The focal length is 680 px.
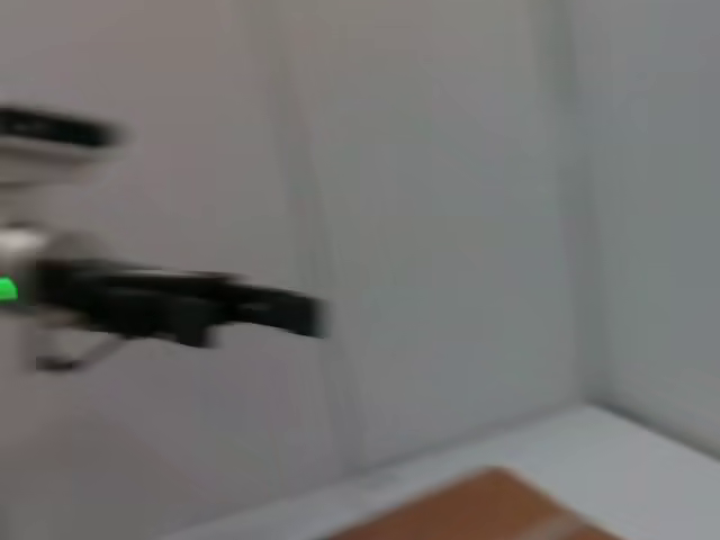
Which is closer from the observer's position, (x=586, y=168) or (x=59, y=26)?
(x=59, y=26)

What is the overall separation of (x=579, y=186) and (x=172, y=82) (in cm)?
51.7

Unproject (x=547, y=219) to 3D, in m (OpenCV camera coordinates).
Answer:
(0.237, -0.068, 0.900)

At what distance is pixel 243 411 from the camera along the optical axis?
75.7 centimetres

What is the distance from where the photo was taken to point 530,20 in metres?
0.847

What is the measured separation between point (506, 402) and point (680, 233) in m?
0.307

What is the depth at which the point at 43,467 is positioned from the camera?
2.256 ft

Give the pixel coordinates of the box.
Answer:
[484, 511]

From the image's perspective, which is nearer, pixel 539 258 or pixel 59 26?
pixel 59 26

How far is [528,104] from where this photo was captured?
34.12 inches

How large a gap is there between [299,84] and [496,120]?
0.257 m

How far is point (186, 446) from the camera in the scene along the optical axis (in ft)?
2.420

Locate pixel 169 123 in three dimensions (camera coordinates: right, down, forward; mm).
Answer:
(-202, -151, 697)

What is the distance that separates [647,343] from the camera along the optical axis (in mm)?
851

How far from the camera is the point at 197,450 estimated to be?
0.743 m

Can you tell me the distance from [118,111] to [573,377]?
2.210ft

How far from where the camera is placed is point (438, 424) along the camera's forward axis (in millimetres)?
875
